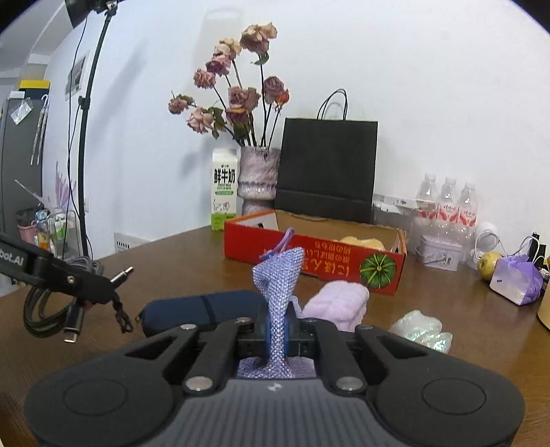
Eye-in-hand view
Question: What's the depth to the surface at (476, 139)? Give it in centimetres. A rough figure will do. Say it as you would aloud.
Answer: Fifty centimetres

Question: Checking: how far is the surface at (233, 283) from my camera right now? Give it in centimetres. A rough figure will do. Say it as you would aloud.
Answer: Thirty-eight centimetres

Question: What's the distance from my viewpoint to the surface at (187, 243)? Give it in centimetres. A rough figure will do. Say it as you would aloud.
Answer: Fifty-seven centimetres

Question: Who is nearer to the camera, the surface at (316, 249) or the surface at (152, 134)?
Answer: The surface at (316, 249)

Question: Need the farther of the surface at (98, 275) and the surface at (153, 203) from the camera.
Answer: The surface at (153, 203)

